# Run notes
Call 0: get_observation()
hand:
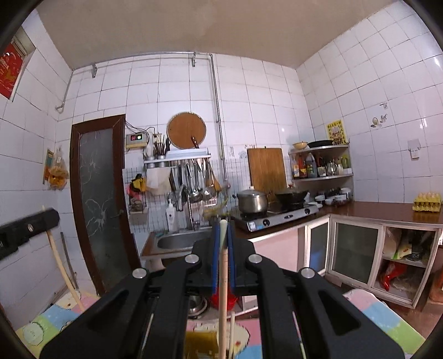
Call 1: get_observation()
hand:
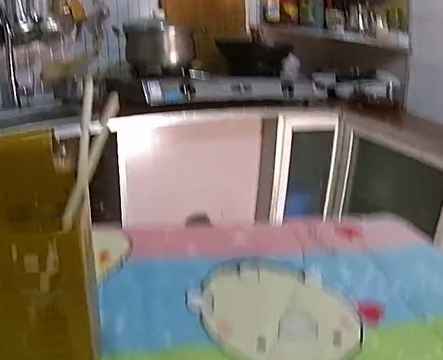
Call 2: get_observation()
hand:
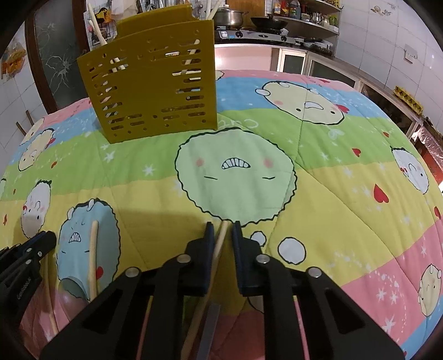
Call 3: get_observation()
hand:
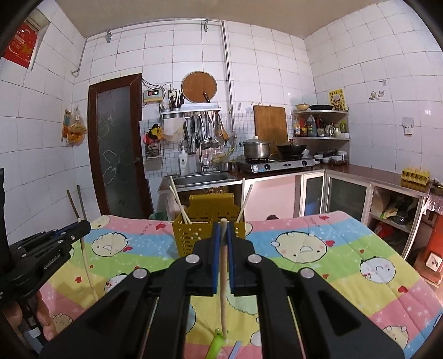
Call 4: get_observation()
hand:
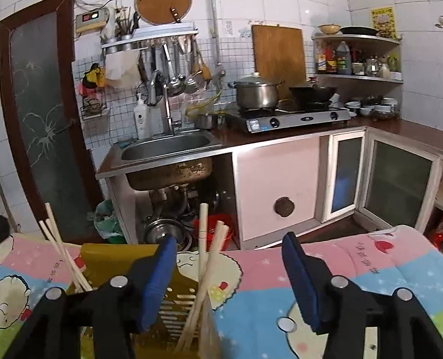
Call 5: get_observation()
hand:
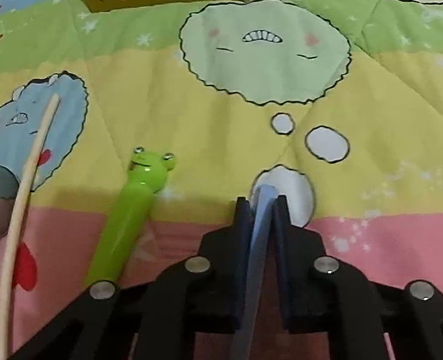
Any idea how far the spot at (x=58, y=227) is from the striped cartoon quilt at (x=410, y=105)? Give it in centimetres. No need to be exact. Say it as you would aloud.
Nineteen centimetres.
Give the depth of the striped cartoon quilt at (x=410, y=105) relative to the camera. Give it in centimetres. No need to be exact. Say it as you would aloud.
Fifteen centimetres.
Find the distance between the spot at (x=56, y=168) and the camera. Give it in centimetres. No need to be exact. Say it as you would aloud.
Fifteen centimetres.
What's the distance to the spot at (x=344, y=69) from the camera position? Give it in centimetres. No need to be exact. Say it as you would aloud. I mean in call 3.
One hundred thirty-four centimetres.
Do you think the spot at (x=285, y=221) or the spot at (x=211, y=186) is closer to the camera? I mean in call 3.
The spot at (x=285, y=221).
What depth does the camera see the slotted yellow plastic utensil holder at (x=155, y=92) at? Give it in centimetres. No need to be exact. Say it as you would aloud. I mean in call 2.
Fifteen centimetres.
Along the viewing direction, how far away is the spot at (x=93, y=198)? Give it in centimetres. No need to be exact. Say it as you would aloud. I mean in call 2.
Fourteen centimetres.
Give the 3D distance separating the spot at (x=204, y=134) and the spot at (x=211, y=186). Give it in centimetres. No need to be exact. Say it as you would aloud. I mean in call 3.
Sixty-four centimetres.
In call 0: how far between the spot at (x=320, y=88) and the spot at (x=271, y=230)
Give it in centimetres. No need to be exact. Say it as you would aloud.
One hundred ninety centimetres.
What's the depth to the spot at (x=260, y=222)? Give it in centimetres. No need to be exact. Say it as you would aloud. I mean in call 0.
One hundred sixteen centimetres.
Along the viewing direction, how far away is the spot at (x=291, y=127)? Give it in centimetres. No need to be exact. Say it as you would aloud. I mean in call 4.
One hundred twenty centimetres.
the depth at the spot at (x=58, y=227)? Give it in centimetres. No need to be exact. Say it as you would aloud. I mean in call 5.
Thirteen centimetres.
